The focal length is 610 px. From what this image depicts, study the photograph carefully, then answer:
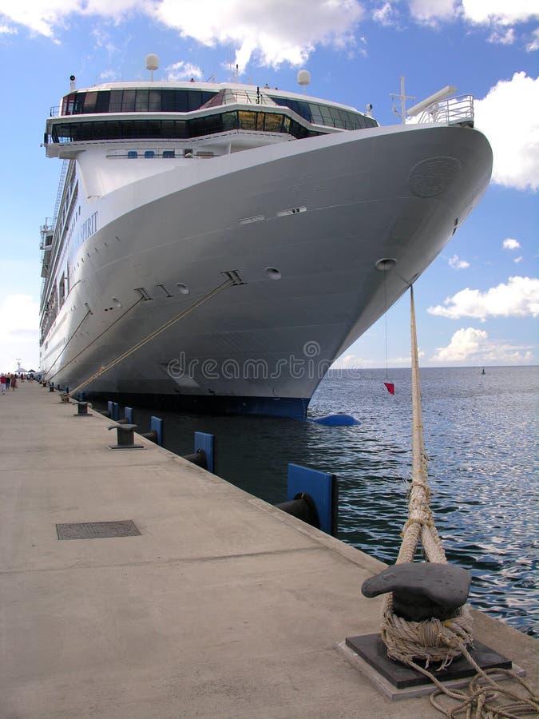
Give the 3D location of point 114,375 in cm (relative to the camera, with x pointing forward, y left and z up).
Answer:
(2361, 600, -63)

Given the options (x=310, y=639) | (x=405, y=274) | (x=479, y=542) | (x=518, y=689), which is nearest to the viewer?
(x=518, y=689)

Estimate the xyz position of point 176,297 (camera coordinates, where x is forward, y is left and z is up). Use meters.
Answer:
(17.00, 2.60, 1.72)

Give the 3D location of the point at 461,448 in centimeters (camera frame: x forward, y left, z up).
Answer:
(1844, -582, -269)

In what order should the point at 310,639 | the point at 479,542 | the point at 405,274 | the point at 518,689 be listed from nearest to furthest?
the point at 518,689
the point at 310,639
the point at 479,542
the point at 405,274

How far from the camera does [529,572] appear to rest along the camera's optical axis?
23.2 feet

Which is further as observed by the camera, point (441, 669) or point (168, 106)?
point (168, 106)

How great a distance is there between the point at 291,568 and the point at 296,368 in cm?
1386

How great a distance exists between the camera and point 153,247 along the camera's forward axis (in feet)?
52.9

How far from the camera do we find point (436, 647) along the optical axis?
99.3 inches

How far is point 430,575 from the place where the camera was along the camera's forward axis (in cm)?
259

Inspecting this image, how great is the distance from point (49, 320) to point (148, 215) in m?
38.8

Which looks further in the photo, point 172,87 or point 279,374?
point 172,87

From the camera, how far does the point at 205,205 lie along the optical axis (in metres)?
14.3

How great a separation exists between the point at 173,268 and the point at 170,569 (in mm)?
12850

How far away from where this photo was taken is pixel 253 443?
15891mm

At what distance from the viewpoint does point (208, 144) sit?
19.6m

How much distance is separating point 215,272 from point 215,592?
12.6 metres

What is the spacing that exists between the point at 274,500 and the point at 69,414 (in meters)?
9.06

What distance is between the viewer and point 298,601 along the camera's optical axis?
11.0ft

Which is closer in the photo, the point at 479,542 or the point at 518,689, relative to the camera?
the point at 518,689

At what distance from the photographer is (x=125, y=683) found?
248 cm

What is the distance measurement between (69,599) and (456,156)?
11646 millimetres
